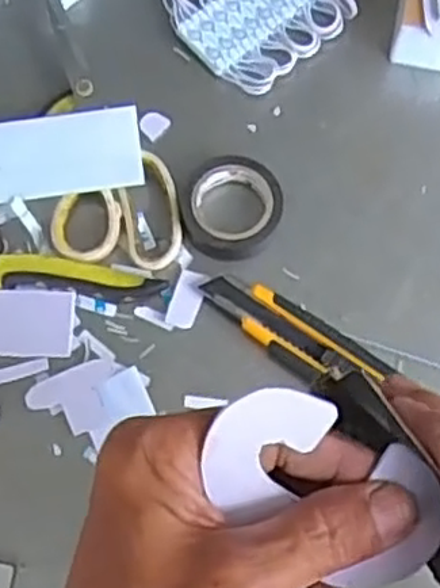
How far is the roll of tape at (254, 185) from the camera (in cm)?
51.2
